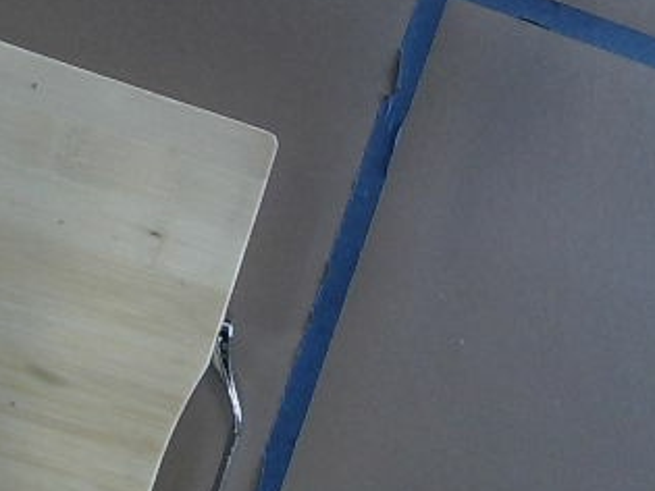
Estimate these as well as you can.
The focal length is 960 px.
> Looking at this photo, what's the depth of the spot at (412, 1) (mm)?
339 mm.
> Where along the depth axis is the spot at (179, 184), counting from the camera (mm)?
317 mm.
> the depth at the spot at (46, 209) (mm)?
309 mm.
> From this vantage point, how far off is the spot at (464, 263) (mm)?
347 mm.
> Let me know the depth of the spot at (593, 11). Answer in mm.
350 mm.
